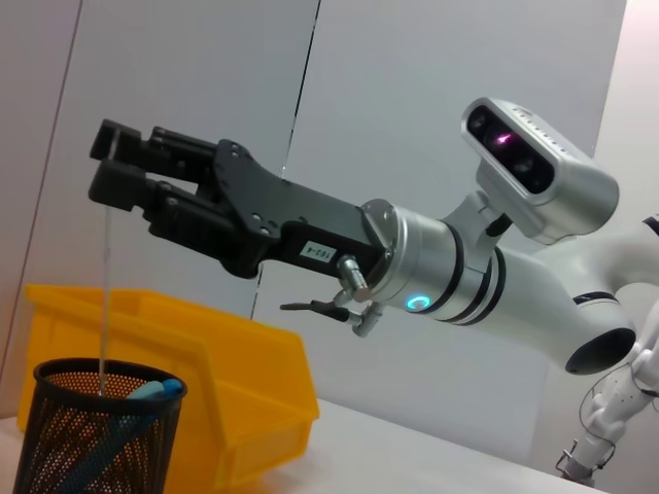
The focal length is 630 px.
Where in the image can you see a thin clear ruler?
(104, 309)

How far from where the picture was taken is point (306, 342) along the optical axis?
0.872 metres

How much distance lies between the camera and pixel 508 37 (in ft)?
2.669

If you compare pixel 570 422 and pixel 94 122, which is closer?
pixel 94 122

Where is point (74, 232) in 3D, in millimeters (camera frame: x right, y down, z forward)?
(-226, -16, 575)

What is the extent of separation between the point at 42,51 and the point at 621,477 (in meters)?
2.319

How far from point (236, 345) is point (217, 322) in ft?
0.095

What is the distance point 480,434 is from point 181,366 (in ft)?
1.581

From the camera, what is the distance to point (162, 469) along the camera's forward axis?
0.352 metres

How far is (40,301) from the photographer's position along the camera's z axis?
499 millimetres

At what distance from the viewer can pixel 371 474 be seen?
59.8cm

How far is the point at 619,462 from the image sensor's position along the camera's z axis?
86.80 inches

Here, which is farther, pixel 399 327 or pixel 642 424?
pixel 642 424

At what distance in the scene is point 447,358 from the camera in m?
0.808

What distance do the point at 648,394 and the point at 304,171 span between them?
1.320 meters

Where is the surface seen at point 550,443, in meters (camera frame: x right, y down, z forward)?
(0.842, 0.716, 2.339)

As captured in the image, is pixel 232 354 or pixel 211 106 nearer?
pixel 232 354

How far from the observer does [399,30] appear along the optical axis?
0.859m
